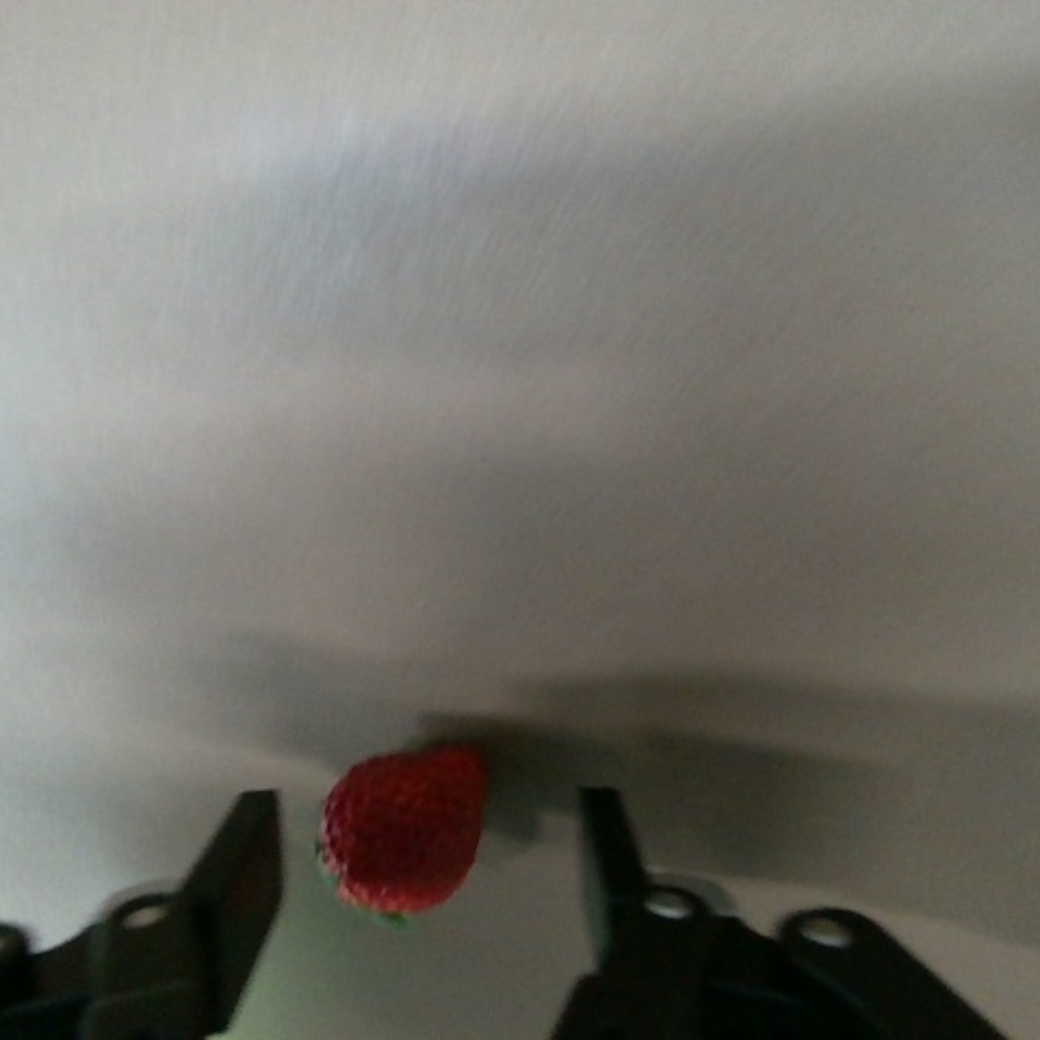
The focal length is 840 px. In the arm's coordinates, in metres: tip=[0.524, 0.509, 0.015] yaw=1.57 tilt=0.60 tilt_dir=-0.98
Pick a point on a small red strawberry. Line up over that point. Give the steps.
Small red strawberry: at (404, 813)
Spot straight below the gripper: (429, 828)
Gap right in the image ≈ 0.003 m
Gap up in the image ≈ 0.016 m
Image right, in the arm's axes = (cos(yaw), sin(yaw)) = (cos(1.57), sin(1.57)) = (0.001, 1.000)
Image up, in the arm's axes = (-sin(yaw), cos(yaw)) = (-1.000, 0.001)
Move = gap right * image right + gap up * image up = 0.003 * (0.001, 1.000) + 0.016 * (-1.000, 0.001) = (-0.016, 0.003) m
New position = tip + move = (0.524, 0.509) + (-0.016, 0.003) = (0.508, 0.512) m
Distance to move = sqrt((-0.016)^2 + 0.003^2) = 0.016 m
Lined up before the move (within 0.02 m)? 0.016 < 0.02, so yes
